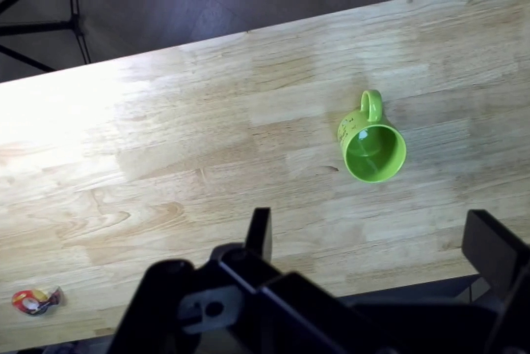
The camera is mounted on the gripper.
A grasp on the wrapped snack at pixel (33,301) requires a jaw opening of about 49 mm.
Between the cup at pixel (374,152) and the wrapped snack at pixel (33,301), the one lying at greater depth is the wrapped snack.
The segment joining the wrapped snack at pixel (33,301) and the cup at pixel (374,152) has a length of 701 mm.
